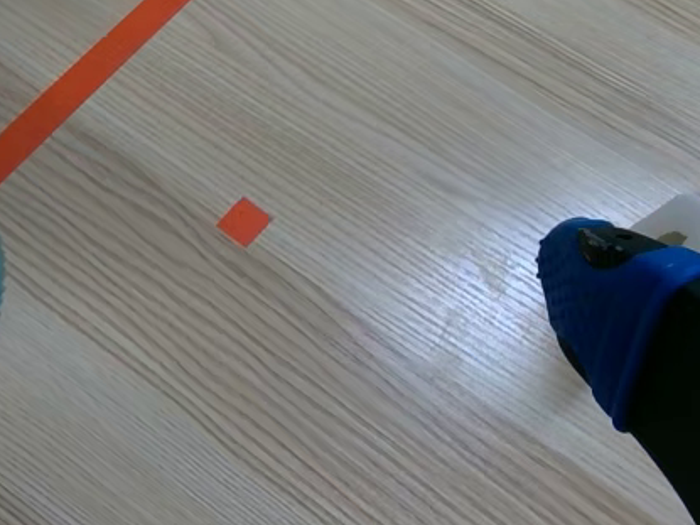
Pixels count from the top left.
Estimate the distance between the camera and pixel (486,43). (Unit: cm) Round it. Just the number.

37

Estimate the distance between the camera and pixel (238,137). (Unit: cm) Round it. Just the number.

33

Which is farther out, pixel (665,429) or pixel (473,140)?

pixel (473,140)

distance from camera to pixel (614,58) (cm)? Round it. Just the number.

38

How much distance lies between pixel (488,154) and pixel (218,171), point to point (cm)? Round it. Just the number.

14

In the actual world, pixel (486,43) is how far from pixel (473,140) (cm)? Round it. Just the number.

7

